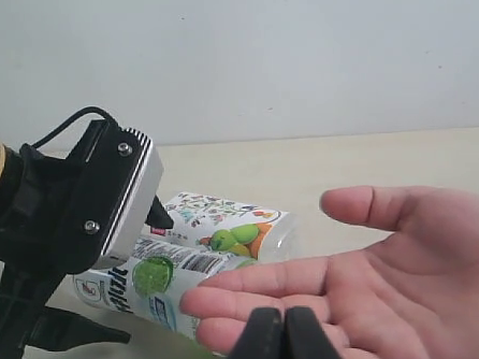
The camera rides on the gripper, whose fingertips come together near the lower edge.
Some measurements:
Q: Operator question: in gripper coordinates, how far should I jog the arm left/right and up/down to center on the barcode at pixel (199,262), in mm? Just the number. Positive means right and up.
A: (-51, -85)
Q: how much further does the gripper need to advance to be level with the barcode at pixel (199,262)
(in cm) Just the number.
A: 20.6
